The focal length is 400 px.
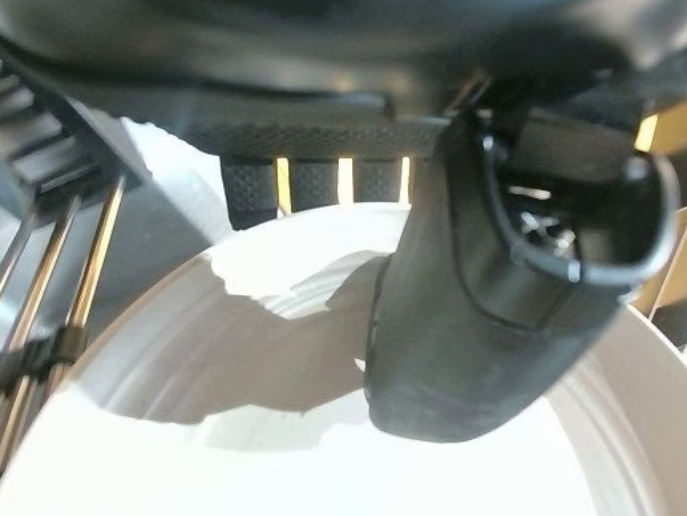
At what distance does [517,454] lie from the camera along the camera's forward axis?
123mm

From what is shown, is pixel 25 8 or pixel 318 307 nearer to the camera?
pixel 25 8

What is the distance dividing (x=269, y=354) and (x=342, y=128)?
72 millimetres

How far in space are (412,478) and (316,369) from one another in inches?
1.61

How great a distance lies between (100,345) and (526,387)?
103 millimetres

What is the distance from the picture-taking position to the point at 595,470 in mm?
122

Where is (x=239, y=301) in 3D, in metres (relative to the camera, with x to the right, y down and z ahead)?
(-0.029, 0.012, 0.115)

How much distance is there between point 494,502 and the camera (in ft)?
0.371

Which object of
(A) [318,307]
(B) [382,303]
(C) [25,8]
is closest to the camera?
(C) [25,8]

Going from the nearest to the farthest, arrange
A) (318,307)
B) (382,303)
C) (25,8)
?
(25,8), (382,303), (318,307)

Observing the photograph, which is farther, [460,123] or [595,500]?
[595,500]

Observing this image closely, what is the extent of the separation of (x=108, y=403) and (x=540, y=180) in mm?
113

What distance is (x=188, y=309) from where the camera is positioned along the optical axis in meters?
0.114

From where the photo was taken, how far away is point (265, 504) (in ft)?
0.341

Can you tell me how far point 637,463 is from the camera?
12.0 cm

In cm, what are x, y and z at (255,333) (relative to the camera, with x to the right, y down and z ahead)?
(-2.5, 2.2, 11.7)

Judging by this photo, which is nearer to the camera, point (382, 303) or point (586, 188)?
point (586, 188)

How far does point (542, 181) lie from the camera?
0.060m

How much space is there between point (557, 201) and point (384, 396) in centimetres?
5.5

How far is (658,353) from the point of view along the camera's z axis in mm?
124

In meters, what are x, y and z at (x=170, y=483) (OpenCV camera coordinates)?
(-0.044, 0.058, 0.105)

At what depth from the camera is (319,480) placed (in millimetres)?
108
